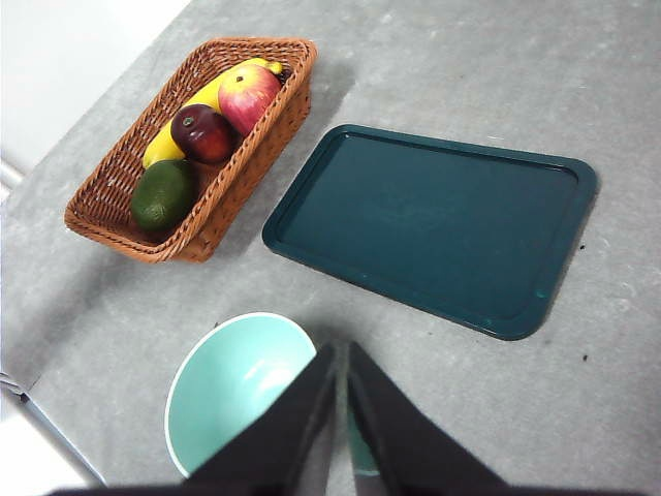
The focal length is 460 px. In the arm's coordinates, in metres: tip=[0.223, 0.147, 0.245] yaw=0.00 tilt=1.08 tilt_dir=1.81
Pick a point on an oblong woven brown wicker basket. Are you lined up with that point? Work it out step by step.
Oblong woven brown wicker basket: pixel (242, 154)
Going straight down, the gripper lands: below the image
Gap right in the image ≈ -0.159 m
Gap up in the image ≈ 0.287 m
Image right, in the arm's axes = (cos(yaw), sin(yaw)) = (cos(0.00), sin(0.00)) = (1.000, 0.000)
Image up, in the arm's axes = (-sin(yaw), cos(yaw)) = (0.000, 1.000)
Move = gap right × image right + gap up × image up = -0.159 × (1.000, 0.000) + 0.287 × (0.000, 1.000) = (-0.159, 0.287) m
New position = tip + move = (0.223, 0.147) + (-0.159, 0.287) = (0.064, 0.434) m
Distance to move = √((-0.159)² + 0.287²) = 0.328 m
Lined up (within 0.02 m)? 0.328 ≥ 0.02, so no
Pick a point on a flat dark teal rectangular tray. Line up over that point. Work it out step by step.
Flat dark teal rectangular tray: pixel (433, 222)
Going straight down, the gripper lands: below the image
Gap right in the image ≈ -0.001 m
Gap up in the image ≈ 0.208 m
Image right, in the arm's axes = (cos(yaw), sin(yaw)) = (cos(0.00), sin(0.00)) = (1.000, 0.000)
Image up, in the arm's axes = (-sin(yaw), cos(yaw)) = (0.000, 1.000)
Move = gap right × image right + gap up × image up = -0.001 × (1.000, 0.000) + 0.208 × (0.000, 1.000) = (-0.001, 0.208) m
New position = tip + move = (0.223, 0.147) + (-0.001, 0.208) = (0.222, 0.355) m
Distance to move = √((-0.001)² + 0.208²) = 0.208 m
Lined up to begin with (within 0.02 m)? 0.208 ≥ 0.02, so no
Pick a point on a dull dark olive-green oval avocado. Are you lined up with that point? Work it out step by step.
Dull dark olive-green oval avocado: pixel (163, 193)
Going straight down, the gripper lands: below the image
Gap right in the image ≈ -0.254 m
Gap up in the image ≈ 0.277 m
Image right, in the arm's axes = (cos(yaw), sin(yaw)) = (cos(0.00), sin(0.00)) = (1.000, 0.000)
Image up, in the arm's axes = (-sin(yaw), cos(yaw)) = (0.000, 1.000)
Move = gap right × image right + gap up × image up = -0.254 × (1.000, 0.000) + 0.277 × (0.000, 1.000) = (-0.254, 0.277) m
New position = tip + move = (0.223, 0.147) + (-0.254, 0.277) = (-0.031, 0.424) m
Distance to move = √((-0.254)² + 0.277²) = 0.376 m
Lined up (within 0.02 m)? 0.376 ≥ 0.02, so no
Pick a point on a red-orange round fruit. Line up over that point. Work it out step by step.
Red-orange round fruit: pixel (249, 95)
Going straight down, the gripper lands: below the image
Gap right in the image ≈ -0.155 m
Gap up in the image ≈ 0.365 m
Image right, in the arm's axes = (cos(yaw), sin(yaw)) = (cos(0.00), sin(0.00)) = (1.000, 0.000)
Image up, in the arm's axes = (-sin(yaw), cos(yaw)) = (0.000, 1.000)
Move = gap right × image right + gap up × image up = -0.155 × (1.000, 0.000) + 0.365 × (0.000, 1.000) = (-0.155, 0.365) m
New position = tip + move = (0.223, 0.147) + (-0.155, 0.365) = (0.068, 0.512) m
Distance to move = √((-0.155)² + 0.365²) = 0.397 m
Lined up to begin with (within 0.02 m)? 0.397 ≥ 0.02, so no
